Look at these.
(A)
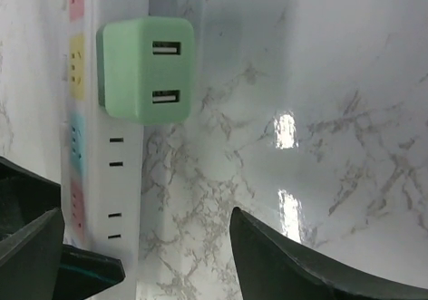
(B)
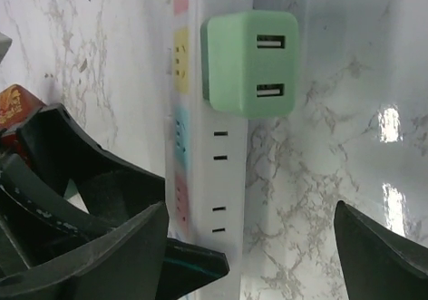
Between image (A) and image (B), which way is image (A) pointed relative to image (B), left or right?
Right
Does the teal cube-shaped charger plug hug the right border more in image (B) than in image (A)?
Yes
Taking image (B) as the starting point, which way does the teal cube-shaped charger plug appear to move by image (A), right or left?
Left
